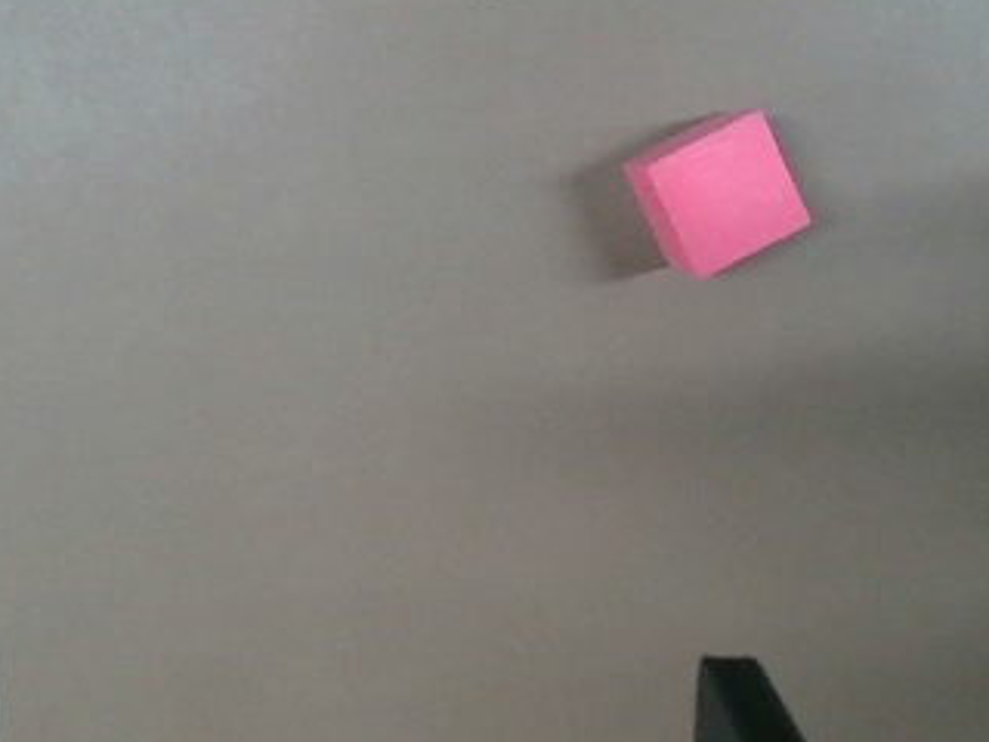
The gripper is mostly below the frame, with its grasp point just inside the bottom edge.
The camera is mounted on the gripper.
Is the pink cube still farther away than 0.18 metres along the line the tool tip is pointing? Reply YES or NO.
YES
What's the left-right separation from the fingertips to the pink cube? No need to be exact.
0.15 metres right
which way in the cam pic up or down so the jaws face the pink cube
up
